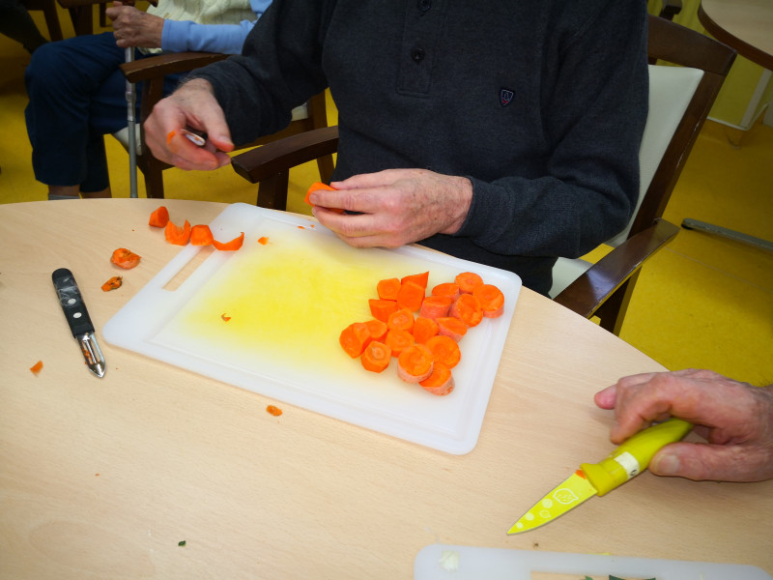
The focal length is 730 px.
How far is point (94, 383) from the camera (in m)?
0.679
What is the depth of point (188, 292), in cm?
77.6
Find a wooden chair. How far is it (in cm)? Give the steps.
Position in the image: (657, 166)
Opposite edges: (263, 205), (692, 147)
Size in the image = sqrt((692 - 263)^2 + (205 - 147)^2) = 433 px
Actual size: about 57.9 cm
Distance = focal length * actual size / size in the image = 730 * 57.9 / 433 = 97.6 cm
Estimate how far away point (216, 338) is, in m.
0.729
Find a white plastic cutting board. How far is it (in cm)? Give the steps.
Position in the image: (309, 326)
Opposite edges: (150, 282), (495, 372)
Size in the image = sqrt((495 - 150)^2 + (372 - 282)^2) = 357 px
Actual size: about 36.2 cm
Distance = focal length * actual size / size in the image = 730 * 36.2 / 357 = 74.0 cm
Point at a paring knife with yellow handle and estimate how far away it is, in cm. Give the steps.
Position in the image: (602, 475)
Opposite edges: (507, 533), (687, 422)
Size in the image = sqrt((687 - 507)^2 + (533 - 422)^2) = 211 px
Actual size: about 17.9 cm
Distance = focal length * actual size / size in the image = 730 * 17.9 / 211 = 61.9 cm
